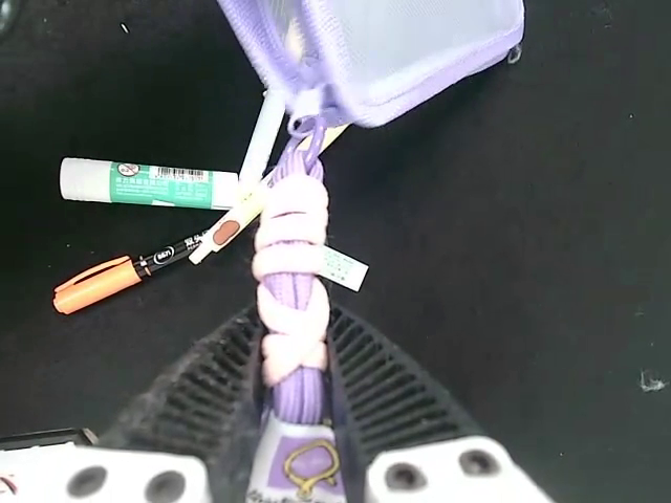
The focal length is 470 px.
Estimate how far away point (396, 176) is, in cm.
27.6
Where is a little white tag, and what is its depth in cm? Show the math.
Location: (343, 266)
Opposite edges: (335, 282), (348, 255)
Apparent span = √((348 − 335)² + (282 − 255)²) = 30 px
Real span ≈ 1.7 cm
Distance from the camera = focal length × real span / apparent span = 470 × 1.7 / 30 = 26.6 cm
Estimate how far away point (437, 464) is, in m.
0.07
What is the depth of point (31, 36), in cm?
22.3
